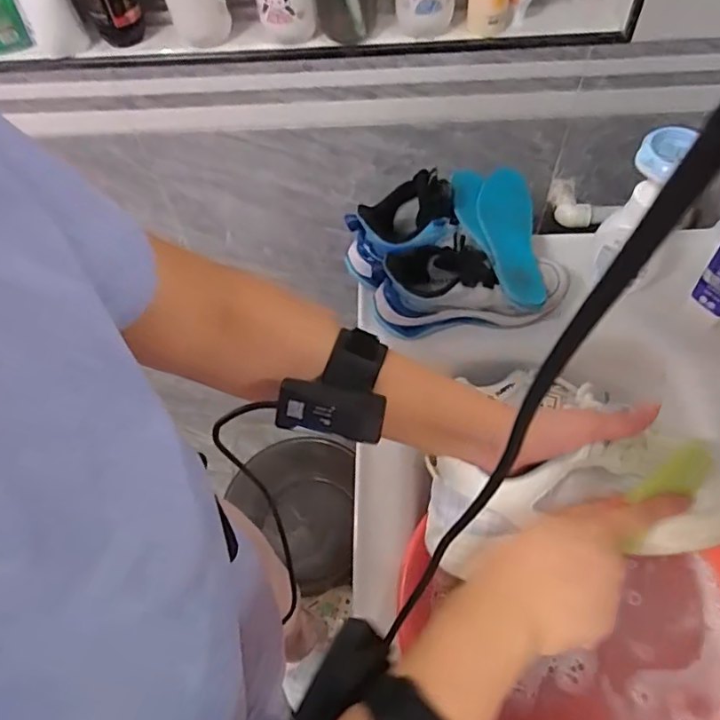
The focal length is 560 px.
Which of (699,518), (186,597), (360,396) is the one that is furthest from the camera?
(699,518)

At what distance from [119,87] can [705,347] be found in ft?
2.69

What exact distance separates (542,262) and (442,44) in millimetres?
305

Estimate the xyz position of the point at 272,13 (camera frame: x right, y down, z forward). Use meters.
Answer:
(-0.102, -0.405, 0.707)

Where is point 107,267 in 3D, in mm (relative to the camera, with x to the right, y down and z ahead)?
(-124, -44, 287)

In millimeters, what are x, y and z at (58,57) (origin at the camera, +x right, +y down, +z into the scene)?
(-383, -380, 765)

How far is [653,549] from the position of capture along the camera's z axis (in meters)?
0.40

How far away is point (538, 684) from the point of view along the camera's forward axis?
512 mm

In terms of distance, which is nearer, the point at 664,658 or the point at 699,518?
the point at 699,518

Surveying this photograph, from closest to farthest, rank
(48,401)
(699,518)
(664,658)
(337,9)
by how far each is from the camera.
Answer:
1. (48,401)
2. (699,518)
3. (664,658)
4. (337,9)

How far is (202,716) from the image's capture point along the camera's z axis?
11.13 inches

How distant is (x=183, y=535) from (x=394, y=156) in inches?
27.22

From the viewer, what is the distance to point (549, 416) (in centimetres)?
38.2

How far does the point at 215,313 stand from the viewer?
0.37 metres

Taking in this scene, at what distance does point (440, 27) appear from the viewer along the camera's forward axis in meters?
0.74

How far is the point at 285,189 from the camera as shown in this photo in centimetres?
91.6

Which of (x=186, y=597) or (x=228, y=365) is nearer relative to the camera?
(x=186, y=597)

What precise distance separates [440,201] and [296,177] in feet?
1.04

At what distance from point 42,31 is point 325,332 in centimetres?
62.9

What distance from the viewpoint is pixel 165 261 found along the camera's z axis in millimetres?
360

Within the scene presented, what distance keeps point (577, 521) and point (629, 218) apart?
41.5 cm

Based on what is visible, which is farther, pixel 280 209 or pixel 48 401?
pixel 280 209

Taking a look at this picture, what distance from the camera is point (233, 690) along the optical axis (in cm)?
33.3
